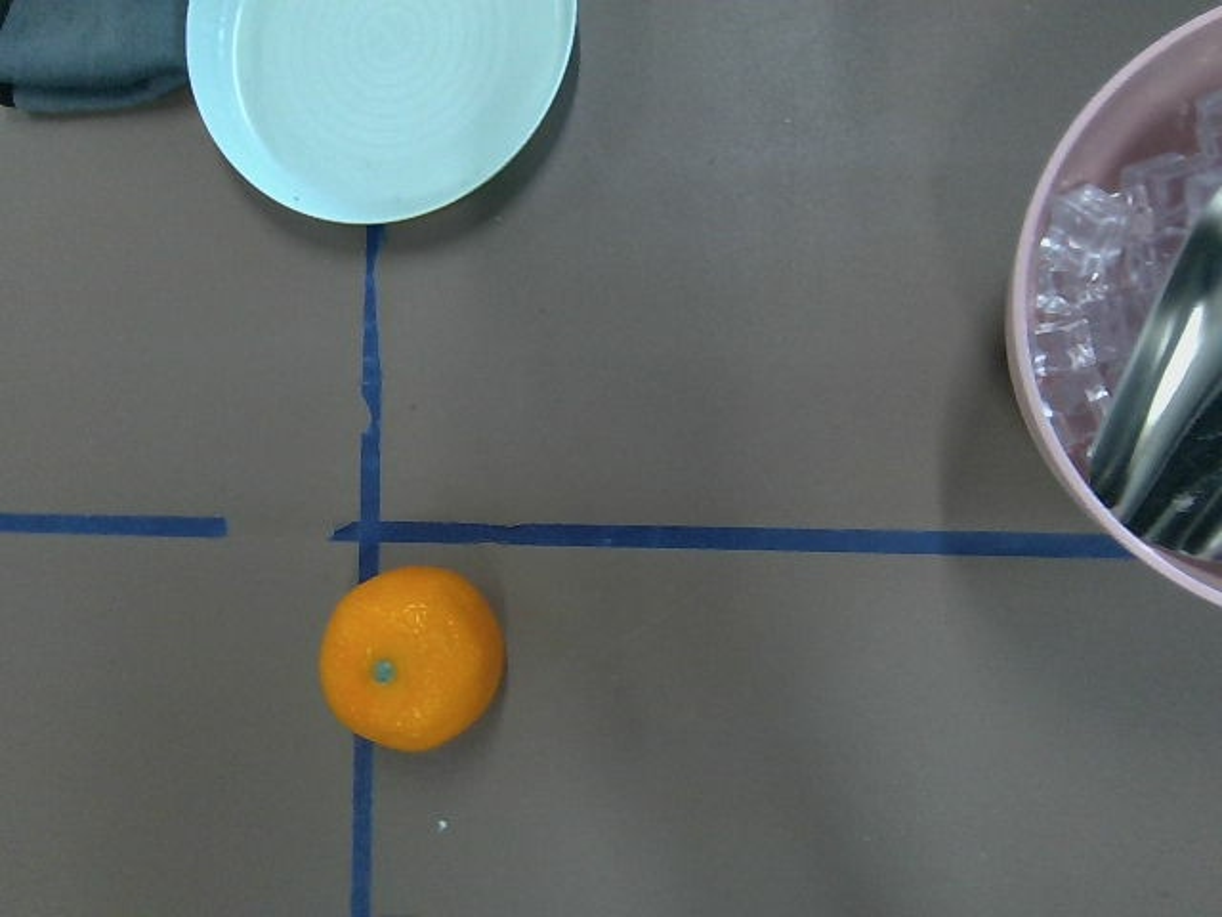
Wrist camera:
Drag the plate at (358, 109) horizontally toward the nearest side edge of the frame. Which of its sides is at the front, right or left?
left
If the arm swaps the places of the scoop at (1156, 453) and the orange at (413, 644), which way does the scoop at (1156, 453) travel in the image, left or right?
left
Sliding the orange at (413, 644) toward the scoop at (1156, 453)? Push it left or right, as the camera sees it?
right
